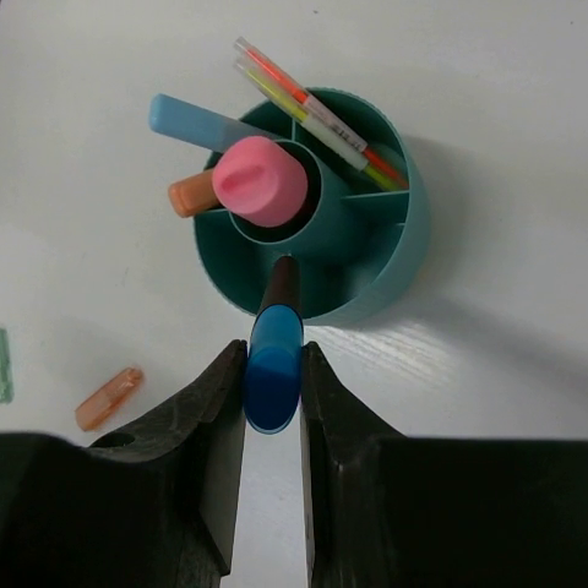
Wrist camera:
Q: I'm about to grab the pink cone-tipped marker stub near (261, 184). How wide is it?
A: 4.8 cm
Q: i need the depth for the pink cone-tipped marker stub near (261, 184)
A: 23.8 cm
